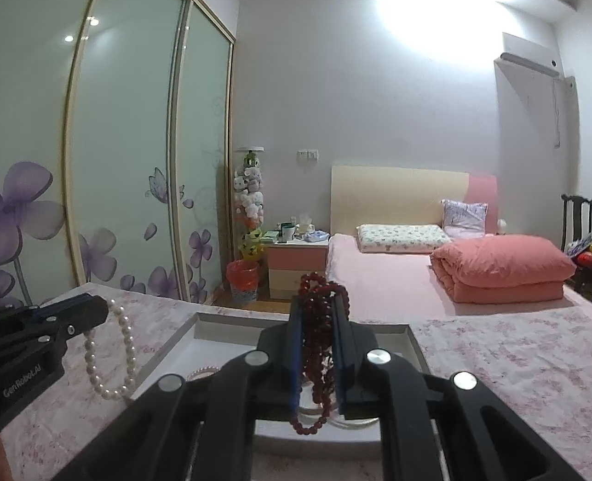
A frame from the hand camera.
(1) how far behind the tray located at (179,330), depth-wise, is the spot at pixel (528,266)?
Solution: 57.6 cm
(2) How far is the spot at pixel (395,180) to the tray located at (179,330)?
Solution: 207.7 cm
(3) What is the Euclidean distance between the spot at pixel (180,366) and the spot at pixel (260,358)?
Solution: 31.9 cm
